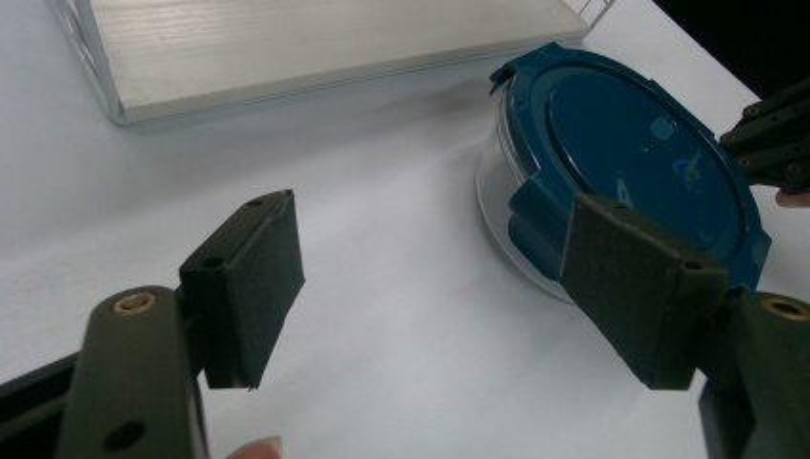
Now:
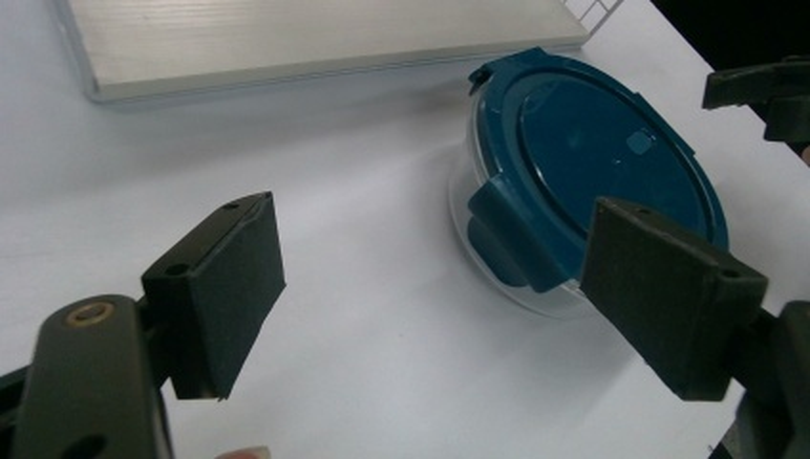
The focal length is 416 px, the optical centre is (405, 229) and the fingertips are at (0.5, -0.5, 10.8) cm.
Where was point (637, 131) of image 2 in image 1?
[658, 117]
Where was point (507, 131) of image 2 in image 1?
[538, 126]
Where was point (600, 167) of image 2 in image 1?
[630, 156]
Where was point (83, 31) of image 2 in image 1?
[108, 55]
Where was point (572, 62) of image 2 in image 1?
[588, 54]
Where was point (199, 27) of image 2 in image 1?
[215, 44]
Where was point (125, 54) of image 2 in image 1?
[146, 76]
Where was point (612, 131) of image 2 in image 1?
[635, 119]
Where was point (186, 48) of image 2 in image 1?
[205, 66]
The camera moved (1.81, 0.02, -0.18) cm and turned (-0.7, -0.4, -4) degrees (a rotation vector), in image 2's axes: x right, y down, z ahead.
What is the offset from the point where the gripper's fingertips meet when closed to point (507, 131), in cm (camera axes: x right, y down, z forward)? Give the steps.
Match in image 1: (538, 126)
Lens distortion: small
Without the rotation = (538, 126) rotated by (0.7, 0.4, 4) degrees = (549, 130)
Parallax in x = 549 - 507 = 42 px
Pixels from centre = 549 - 405 = 144 px
Depth = (focal length * move right - pixels from centre * move ahead) / parallax = (416 * 1.81 - 144 * (-0.18)) / 42 = (752.96 - (-25.92)) / 42 = 778.88 / 42 = 18.5 cm
Right of the camera = (x - centre x) * depth / focal length = (507 - 405) * 18.5 / 416 = 4.5 cm
Down from the camera = (y - centre y) * depth / focal length = (131 - 229) * 18.5 / 416 = -4.4 cm
From the fingertips = (right, down, depth) - fingertips = (4.5, -4.4, 18.5) - (0.5, -0.5, 10.8) = (4.0, -3.9, 7.7) cm
Would closing now pinch that exact spot? no
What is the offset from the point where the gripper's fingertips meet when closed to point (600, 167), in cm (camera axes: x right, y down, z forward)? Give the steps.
Match in image 1: (630, 156)
Lens distortion: small
Without the rotation = (630, 156) rotated by (0.7, 0.4, 4) degrees = (639, 167)
Parallax in x = 639 - 600 = 39 px
Pixels from centre = 639 - 405 = 234 px
Depth = (focal length * move right - pixels from centre * move ahead) / parallax = (416 * 1.81 - 234 * (-0.18)) / 39 = (752.96 - (-42.12)) / 39 = 795.08 / 39 = 20.4 cm
Right of the camera = (x - centre x) * depth / focal length = (600 - 405) * 20.4 / 416 = 9.6 cm
Down from the camera = (y - centre y) * depth / focal length = (167 - 229) * 20.4 / 416 = -3.0 cm
From the fingertips = (right, down, depth) - fingertips = (9.6, -3.0, 20.4) - (0.5, -0.5, 10.8) = (9.1, -2.5, 9.6) cm
Would closing now pinch that exact spot? no
